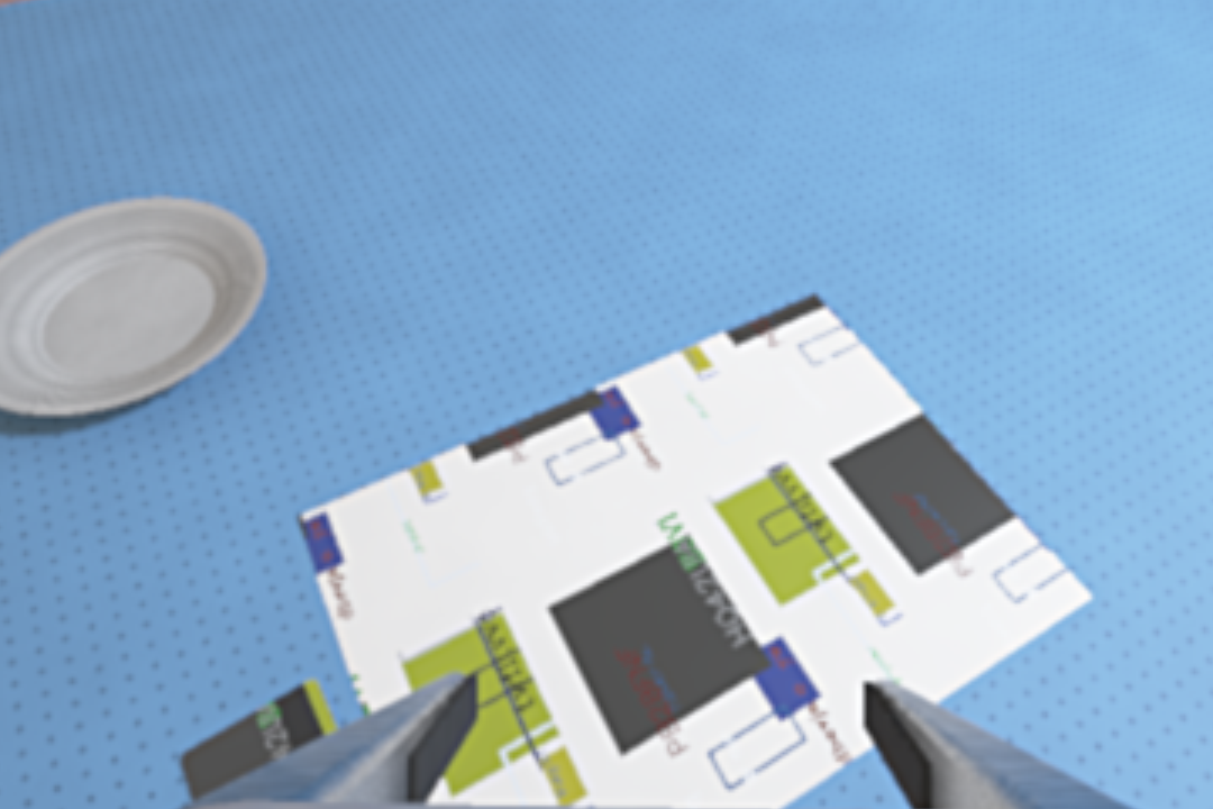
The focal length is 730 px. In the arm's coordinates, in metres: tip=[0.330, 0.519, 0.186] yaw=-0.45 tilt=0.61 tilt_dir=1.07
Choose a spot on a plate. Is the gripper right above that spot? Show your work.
Plate: pixel (106, 305)
Where the gripper would land, going straight down: (653, 797)
Error right in the image ≈ -0.304 m
Error up in the image ≈ 0.233 m
Image right, in the arm's axes = (cos(yaw), sin(yaw)) = (cos(-0.45), sin(-0.45)) = (0.900, -0.435)
Image up, in the arm's axes = (-sin(yaw), cos(yaw)) = (0.435, 0.900)
Move = error right × image right + error up × image up = -0.304 × (0.900, -0.435) + 0.233 × (0.435, 0.900) = (-0.172, 0.342) m
Target = tip + move = (0.330, 0.519) + (-0.172, 0.342) = (0.158, 0.861) m
Distance to move = √((-0.172)² + 0.342²) = 0.383 m
Lined up (within 0.02 m)? 0.383 ≥ 0.02, so no
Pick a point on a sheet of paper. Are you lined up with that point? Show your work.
Sheet of paper: pixel (685, 574)
Where the gripper would land, going straight down: (653, 797)
Error right in the image ≈ 0.012 m
Error up in the image ≈ 0.090 m
Image right, in the arm's axes = (cos(yaw), sin(yaw)) = (cos(-0.45), sin(-0.45)) = (0.900, -0.435)
Image up, in the arm's axes = (-sin(yaw), cos(yaw)) = (0.435, 0.900)
Move = error right × image right + error up × image up = 0.012 × (0.900, -0.435) + 0.090 × (0.435, 0.900) = (0.050, 0.076) m
Target = tip + move = (0.330, 0.519) + (0.050, 0.076) = (0.380, 0.595) m
Distance to move = √(0.050² + 0.076²) = 0.091 m
Lined up (within 0.02 m)? 0.091 ≥ 0.02, so no
